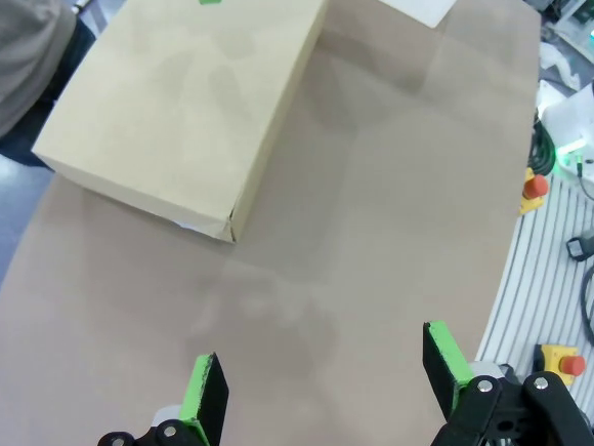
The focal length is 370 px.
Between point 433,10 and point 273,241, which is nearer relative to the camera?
point 273,241

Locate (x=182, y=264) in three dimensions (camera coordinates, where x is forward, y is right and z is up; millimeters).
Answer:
(412, -131, -47)

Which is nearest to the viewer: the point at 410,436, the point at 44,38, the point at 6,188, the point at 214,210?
the point at 214,210

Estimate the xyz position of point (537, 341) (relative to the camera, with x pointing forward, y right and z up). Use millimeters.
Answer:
(588, 463, -227)

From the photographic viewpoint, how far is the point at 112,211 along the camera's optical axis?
0.413m

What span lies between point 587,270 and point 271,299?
27.43 inches

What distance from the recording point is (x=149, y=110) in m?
0.318

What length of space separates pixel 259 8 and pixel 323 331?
370mm

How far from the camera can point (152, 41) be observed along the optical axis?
33.4 centimetres

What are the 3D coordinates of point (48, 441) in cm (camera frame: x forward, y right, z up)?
(33.7, -31.5, -27.6)

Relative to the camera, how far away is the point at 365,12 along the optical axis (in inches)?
20.66

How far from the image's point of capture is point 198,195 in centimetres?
30.7

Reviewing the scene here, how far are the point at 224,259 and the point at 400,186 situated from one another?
0.239 meters

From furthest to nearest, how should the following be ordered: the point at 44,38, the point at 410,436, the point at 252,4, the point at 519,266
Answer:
the point at 519,266
the point at 44,38
the point at 410,436
the point at 252,4

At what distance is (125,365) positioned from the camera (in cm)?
37.7

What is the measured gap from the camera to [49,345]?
14.46 inches

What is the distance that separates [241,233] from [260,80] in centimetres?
17.3

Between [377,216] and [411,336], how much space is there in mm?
154

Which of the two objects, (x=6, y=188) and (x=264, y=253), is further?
(x=6, y=188)

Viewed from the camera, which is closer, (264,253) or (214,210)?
(214,210)

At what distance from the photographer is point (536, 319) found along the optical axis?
1.958 feet

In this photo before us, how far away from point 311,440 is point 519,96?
615 millimetres

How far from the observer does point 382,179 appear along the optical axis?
46.5cm
